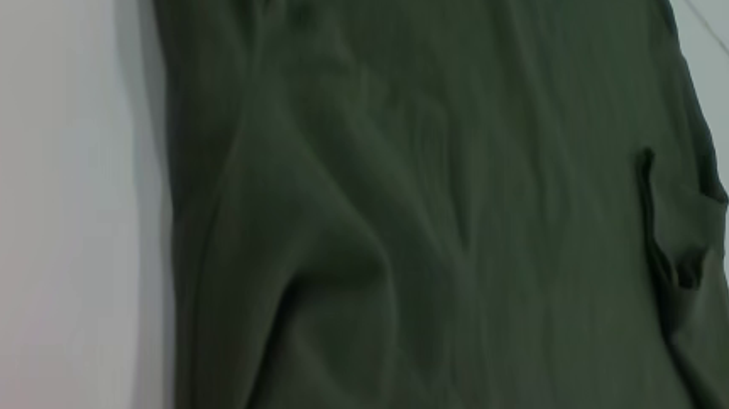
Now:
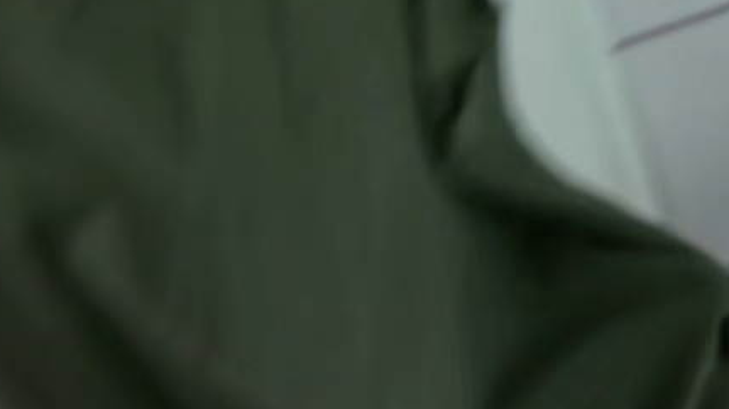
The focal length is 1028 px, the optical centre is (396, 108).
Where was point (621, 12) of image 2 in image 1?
out of view
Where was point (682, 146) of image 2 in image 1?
out of view
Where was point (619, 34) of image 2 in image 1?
out of view
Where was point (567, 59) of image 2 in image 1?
out of view
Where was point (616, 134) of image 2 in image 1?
out of view
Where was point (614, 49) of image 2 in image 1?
out of view
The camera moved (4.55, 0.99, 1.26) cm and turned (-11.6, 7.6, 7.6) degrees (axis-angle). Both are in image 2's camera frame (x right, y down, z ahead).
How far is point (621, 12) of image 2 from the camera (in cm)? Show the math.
Same point in image 1: out of view, so can't triangulate
Depth ≈ 95.4 cm
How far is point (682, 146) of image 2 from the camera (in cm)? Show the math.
Same point in image 1: out of view, so can't triangulate
Depth ≈ 93.6 cm
